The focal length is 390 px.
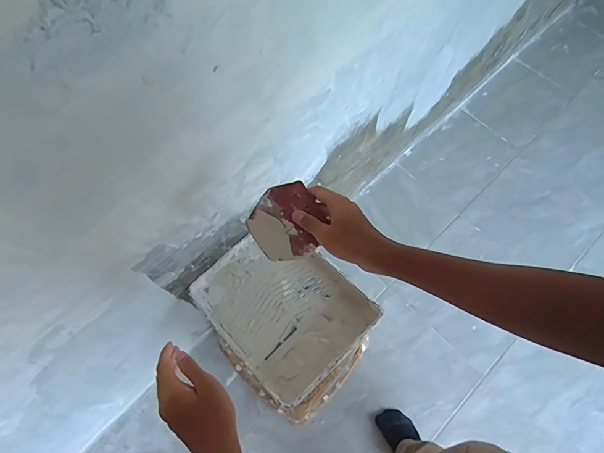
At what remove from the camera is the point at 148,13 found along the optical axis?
0.34m

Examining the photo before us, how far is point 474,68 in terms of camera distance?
53.86 inches

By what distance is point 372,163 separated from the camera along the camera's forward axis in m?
1.30

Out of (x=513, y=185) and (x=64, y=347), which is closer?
(x=64, y=347)

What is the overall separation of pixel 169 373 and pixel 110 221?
0.712 feet

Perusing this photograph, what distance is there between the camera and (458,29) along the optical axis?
0.98 metres

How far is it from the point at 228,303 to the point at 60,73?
2.072ft

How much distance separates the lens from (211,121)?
51.2cm

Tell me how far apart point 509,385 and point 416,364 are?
0.910 ft

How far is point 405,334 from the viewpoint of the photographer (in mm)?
1267

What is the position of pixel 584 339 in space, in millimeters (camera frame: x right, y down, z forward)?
(257, 103, 361)

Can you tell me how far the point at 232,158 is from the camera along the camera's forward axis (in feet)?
2.05

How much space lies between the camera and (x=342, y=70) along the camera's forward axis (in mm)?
676

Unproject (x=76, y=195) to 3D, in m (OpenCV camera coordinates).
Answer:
(-0.257, -0.036, 0.434)

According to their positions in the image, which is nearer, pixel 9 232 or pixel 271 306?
pixel 9 232

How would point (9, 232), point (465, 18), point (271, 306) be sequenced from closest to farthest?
point (9, 232), point (271, 306), point (465, 18)

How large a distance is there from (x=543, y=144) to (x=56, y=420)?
1.78 meters

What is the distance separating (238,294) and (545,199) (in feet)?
3.96

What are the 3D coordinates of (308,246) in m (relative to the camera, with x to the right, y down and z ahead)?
(0.008, 0.026, 0.508)

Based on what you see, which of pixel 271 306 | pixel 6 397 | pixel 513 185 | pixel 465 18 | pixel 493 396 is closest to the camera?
pixel 6 397

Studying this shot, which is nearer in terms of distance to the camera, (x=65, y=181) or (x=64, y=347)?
(x=65, y=181)

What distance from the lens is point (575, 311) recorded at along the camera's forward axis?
1.204 feet

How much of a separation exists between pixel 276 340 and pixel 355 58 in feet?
1.92
